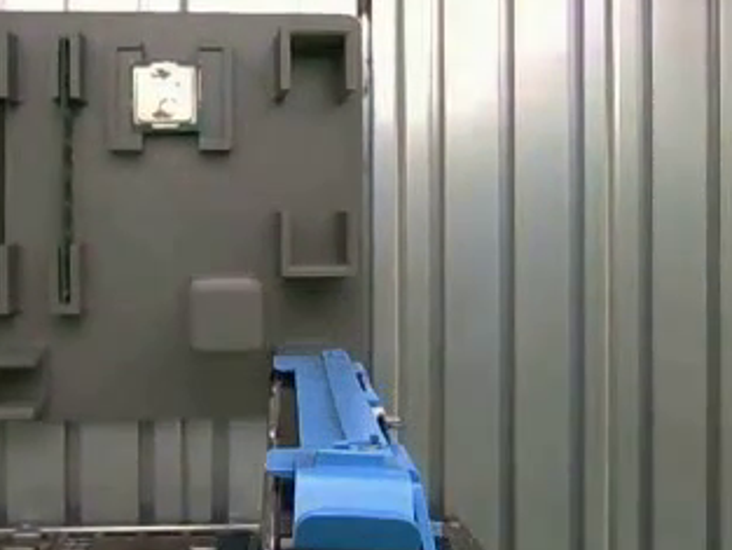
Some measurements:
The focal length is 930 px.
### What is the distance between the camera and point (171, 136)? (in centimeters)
Somewhere near 48.2 cm.

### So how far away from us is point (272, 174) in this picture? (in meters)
Maybe 0.492 m.

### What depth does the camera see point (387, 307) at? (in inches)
I'd say 20.4 in.

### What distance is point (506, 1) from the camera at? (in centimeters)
Depth: 52.0 cm.

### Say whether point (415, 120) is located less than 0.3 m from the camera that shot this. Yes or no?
No.

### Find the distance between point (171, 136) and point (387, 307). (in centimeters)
Roughly 15.0 cm.

